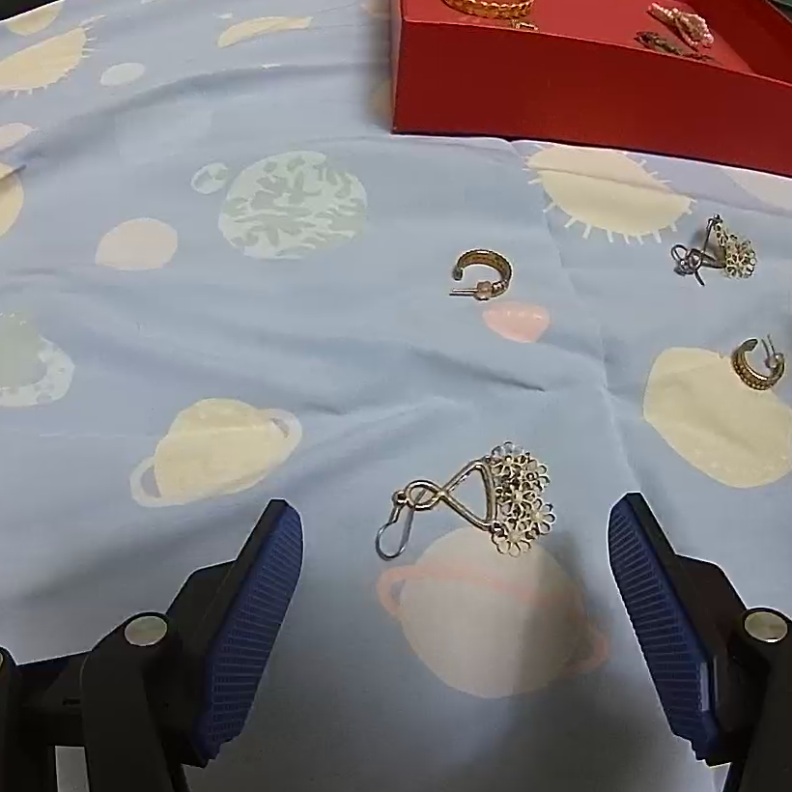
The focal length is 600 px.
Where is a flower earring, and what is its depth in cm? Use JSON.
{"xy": [485, 500], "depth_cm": 14.1}
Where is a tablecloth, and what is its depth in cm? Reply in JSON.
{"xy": [70, 331], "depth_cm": 15.1}
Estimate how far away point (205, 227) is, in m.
0.18
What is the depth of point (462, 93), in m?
0.21
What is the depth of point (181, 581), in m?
0.12
